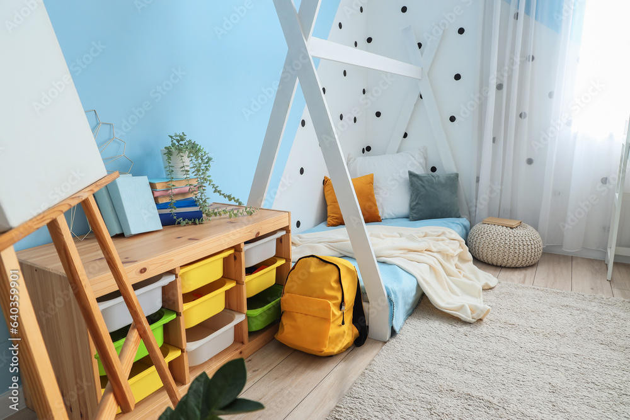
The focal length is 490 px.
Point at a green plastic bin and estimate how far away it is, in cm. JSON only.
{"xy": [142, 350], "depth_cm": 159.9}
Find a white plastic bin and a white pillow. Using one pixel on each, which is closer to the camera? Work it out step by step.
White plastic bin: at (144, 298), depth ~ 155.4 cm
White pillow: at (390, 178), depth ~ 327.0 cm
Compare the depths: 155.4 < 327.0
Closer to the camera: white plastic bin
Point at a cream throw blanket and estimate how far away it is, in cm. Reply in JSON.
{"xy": [416, 259], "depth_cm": 240.7}
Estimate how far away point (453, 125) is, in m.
3.380
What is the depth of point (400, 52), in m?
3.469
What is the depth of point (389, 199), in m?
3.249
